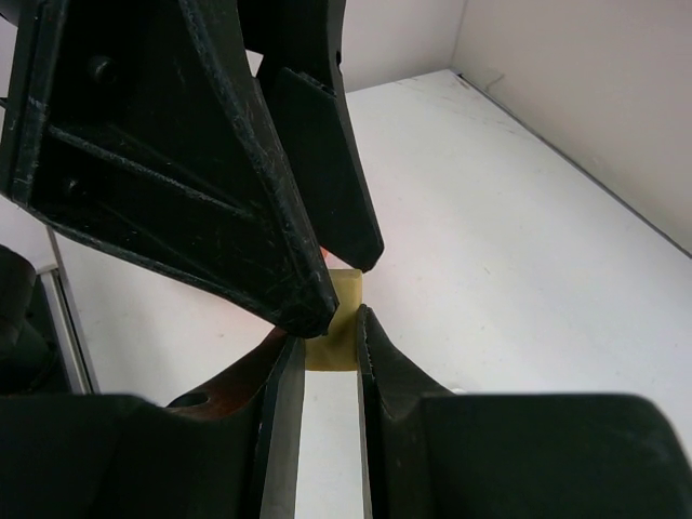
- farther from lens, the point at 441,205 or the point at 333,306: point at 441,205
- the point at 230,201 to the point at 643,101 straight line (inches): 26.0
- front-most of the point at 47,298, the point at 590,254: point at 47,298
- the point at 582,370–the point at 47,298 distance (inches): 22.0
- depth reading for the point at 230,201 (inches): 4.1
